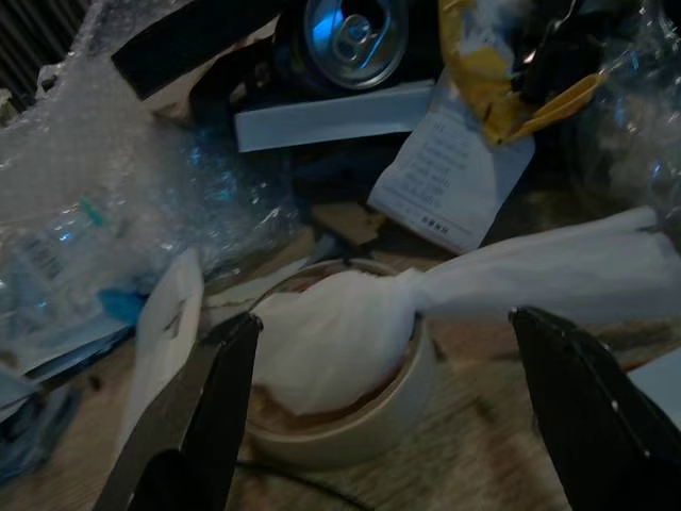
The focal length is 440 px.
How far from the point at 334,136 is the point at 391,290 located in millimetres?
108

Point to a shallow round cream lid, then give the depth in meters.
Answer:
(368,421), 0.136 meters

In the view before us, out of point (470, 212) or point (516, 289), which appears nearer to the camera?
point (516, 289)

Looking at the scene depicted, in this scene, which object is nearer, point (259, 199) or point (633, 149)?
point (633, 149)

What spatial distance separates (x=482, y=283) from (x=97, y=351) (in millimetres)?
201

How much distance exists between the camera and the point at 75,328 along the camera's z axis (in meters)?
0.228

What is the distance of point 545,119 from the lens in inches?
7.15

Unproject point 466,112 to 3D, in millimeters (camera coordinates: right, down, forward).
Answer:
(58, -68, 207)

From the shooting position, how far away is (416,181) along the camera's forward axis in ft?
0.701

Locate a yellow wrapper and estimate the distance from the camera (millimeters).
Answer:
(485, 59), 197 millimeters

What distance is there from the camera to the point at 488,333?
0.567 feet

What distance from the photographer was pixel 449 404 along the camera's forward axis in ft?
0.503

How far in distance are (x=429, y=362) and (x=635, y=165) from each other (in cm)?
10.8

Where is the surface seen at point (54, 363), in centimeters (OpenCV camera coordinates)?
(-14.8, 5.6, 22.0)

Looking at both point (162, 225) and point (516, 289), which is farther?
point (162, 225)

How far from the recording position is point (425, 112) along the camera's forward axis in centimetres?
21.7

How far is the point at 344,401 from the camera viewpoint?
0.472 ft

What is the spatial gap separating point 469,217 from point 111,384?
198mm

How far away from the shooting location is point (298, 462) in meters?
0.147
